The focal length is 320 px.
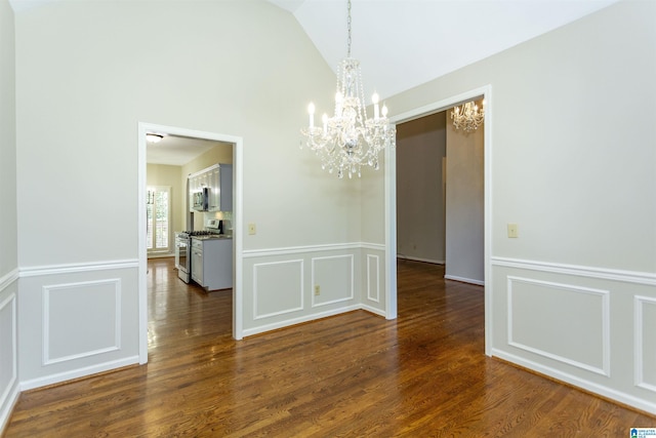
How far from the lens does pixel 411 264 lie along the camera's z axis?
8.08m

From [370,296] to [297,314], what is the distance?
1012 mm

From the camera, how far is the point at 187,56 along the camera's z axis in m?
3.02

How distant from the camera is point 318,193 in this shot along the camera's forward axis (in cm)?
396

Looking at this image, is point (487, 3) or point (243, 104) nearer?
point (487, 3)

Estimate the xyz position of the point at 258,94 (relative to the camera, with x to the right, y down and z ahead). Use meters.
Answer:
(-0.75, -1.35, 3.47)

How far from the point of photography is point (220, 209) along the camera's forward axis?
6176 mm

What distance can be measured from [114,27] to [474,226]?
18.9ft

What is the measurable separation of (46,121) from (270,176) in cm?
189

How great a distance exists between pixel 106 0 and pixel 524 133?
363 centimetres

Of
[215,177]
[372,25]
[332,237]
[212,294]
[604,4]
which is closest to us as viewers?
[604,4]

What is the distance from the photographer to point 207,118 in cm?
314

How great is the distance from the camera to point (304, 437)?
1.87m

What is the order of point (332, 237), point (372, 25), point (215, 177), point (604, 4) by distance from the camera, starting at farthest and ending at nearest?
point (215, 177) → point (332, 237) → point (372, 25) → point (604, 4)

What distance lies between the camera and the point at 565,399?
2244 mm

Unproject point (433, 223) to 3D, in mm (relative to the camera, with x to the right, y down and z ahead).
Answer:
(2679, 105, 8133)

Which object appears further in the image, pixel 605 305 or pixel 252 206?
pixel 252 206

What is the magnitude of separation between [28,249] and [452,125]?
6256mm

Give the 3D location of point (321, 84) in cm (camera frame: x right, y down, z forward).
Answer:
(-8, -167, 397)

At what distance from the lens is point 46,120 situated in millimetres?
2416

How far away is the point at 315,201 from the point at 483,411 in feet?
8.65

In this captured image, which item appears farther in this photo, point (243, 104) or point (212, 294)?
point (212, 294)

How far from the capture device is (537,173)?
2600mm
